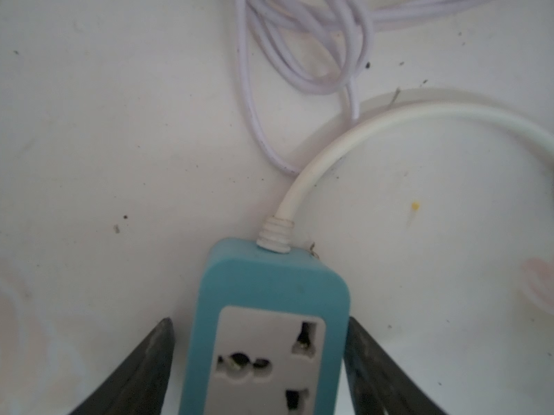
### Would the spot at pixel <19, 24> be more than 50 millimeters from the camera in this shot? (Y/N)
Y

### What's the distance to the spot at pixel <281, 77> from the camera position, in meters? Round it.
0.11 meters

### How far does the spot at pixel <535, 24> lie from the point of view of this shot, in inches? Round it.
5 inches

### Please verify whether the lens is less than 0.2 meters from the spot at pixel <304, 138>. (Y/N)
Y

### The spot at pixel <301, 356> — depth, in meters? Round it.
0.08 meters

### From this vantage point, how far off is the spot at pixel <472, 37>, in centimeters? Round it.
12 centimeters

